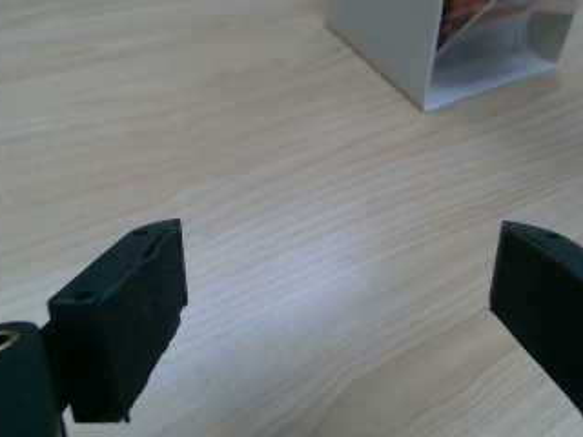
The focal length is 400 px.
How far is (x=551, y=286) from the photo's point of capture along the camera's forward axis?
7.4 cm

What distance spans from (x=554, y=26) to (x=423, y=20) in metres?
0.141

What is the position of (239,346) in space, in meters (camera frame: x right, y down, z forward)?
(-0.021, 0.052, 0.160)

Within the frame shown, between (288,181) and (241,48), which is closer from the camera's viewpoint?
(288,181)

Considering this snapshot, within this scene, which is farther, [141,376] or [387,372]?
[387,372]

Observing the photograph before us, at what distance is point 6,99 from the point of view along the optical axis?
9.54 inches

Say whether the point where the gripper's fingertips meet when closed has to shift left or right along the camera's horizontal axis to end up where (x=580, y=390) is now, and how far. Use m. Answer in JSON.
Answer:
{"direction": "right", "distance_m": 0.038}

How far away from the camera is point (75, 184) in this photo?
0.673 feet

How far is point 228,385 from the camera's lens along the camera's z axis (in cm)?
15.1

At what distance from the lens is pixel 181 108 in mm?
247

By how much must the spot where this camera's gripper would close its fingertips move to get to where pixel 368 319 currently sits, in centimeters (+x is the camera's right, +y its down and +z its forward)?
(2.1, 3.6, 5.7)

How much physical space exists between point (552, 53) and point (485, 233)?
19.6 cm

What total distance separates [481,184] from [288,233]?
0.116m

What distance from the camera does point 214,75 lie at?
0.269 metres

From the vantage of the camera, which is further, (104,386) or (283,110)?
(283,110)

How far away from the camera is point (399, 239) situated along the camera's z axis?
0.196 metres

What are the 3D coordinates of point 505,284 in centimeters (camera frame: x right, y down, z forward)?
(4.8, 1.5, 8.7)

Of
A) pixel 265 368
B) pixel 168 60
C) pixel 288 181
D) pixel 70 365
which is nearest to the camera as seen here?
pixel 70 365

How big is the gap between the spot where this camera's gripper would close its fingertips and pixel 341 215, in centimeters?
9.1

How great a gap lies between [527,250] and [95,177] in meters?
0.201

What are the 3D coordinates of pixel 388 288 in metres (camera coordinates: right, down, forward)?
(0.044, 0.032, 0.179)

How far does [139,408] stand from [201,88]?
0.193 meters

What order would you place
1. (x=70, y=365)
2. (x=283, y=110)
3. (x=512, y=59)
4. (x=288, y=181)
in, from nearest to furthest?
(x=70, y=365), (x=288, y=181), (x=283, y=110), (x=512, y=59)

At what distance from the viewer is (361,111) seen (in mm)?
255

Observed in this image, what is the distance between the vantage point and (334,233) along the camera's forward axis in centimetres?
19.6

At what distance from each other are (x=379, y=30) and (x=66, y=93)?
0.677 feet

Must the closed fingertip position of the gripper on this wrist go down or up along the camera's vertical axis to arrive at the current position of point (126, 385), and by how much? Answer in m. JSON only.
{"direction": "down", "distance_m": 0.021}
